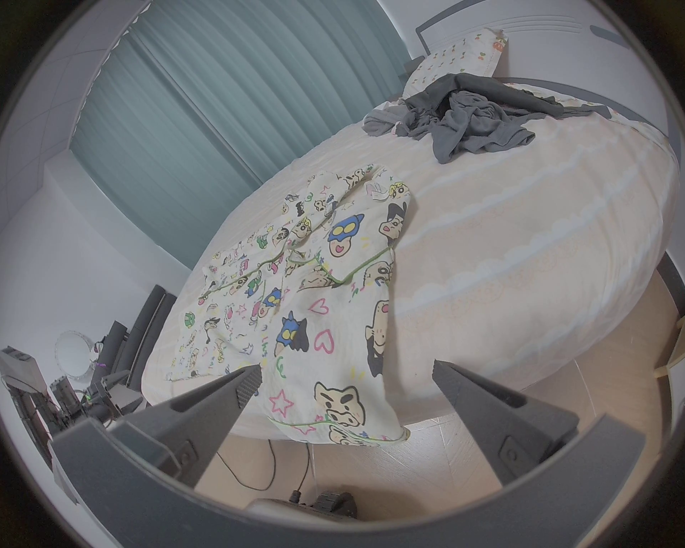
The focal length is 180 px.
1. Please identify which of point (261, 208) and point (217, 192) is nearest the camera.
point (261, 208)
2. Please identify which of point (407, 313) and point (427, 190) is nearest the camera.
point (407, 313)
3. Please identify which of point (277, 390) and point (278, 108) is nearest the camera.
point (277, 390)
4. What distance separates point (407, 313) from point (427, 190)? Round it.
approximately 18 centimetres
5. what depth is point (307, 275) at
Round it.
approximately 23 centimetres
